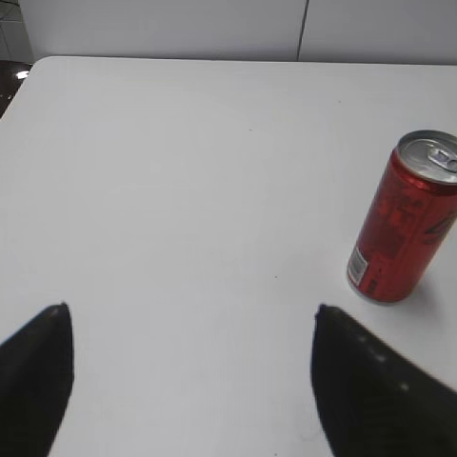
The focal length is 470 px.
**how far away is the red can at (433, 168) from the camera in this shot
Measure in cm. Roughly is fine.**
That's 31 cm.

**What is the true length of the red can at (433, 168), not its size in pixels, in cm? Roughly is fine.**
Around 14 cm long.

